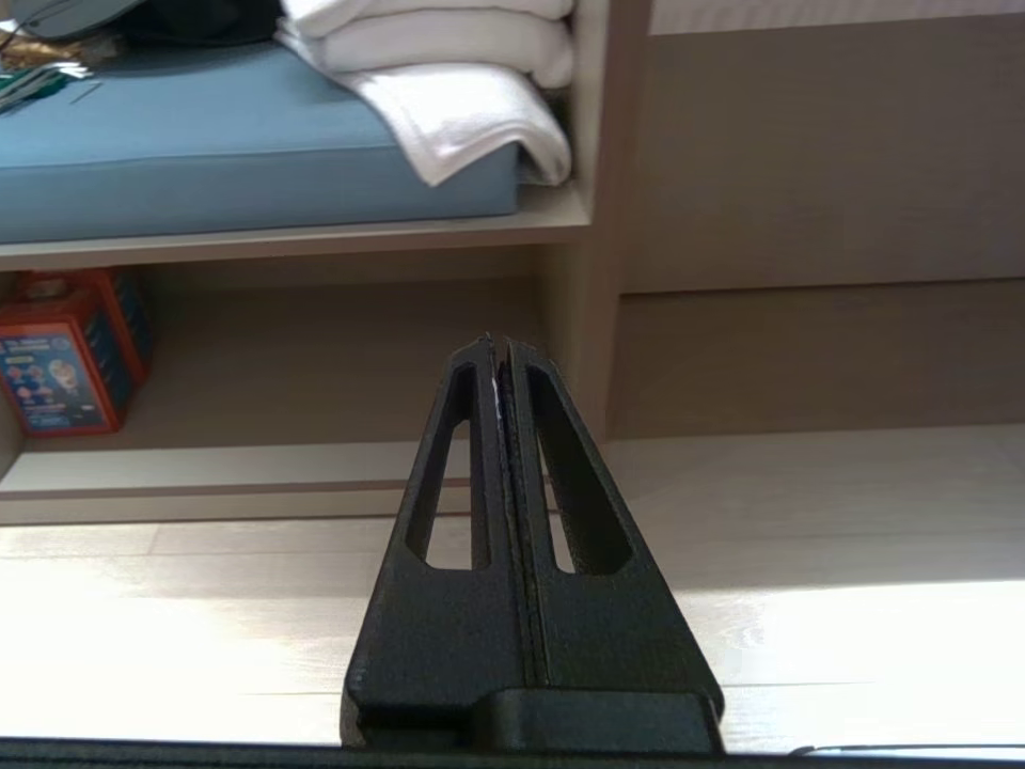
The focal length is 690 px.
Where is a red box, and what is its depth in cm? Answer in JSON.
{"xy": [52, 348], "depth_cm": 91.1}
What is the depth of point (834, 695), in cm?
73.2
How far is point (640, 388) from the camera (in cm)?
112.3
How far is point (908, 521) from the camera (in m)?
0.896
